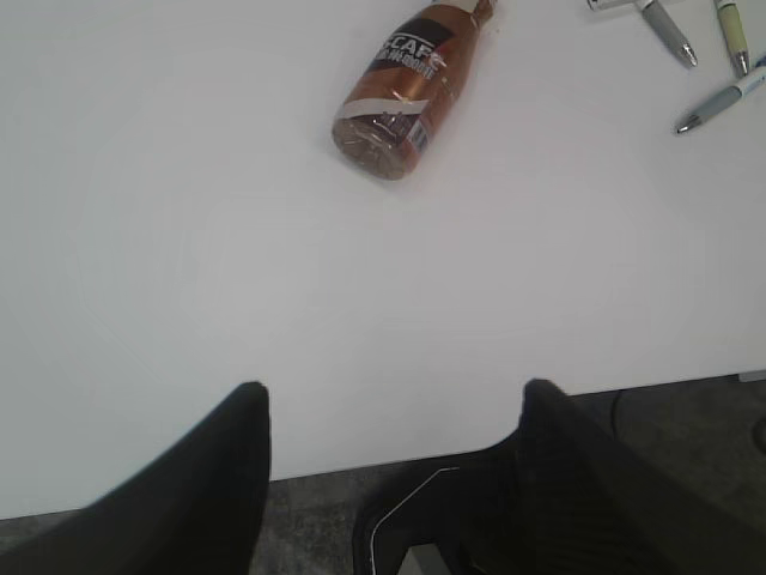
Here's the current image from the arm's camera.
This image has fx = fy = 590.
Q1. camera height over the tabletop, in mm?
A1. 368 millimeters

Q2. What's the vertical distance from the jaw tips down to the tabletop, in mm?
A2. 244 millimeters

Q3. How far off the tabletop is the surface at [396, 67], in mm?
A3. 57 millimeters

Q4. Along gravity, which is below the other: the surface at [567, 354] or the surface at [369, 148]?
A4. the surface at [567, 354]

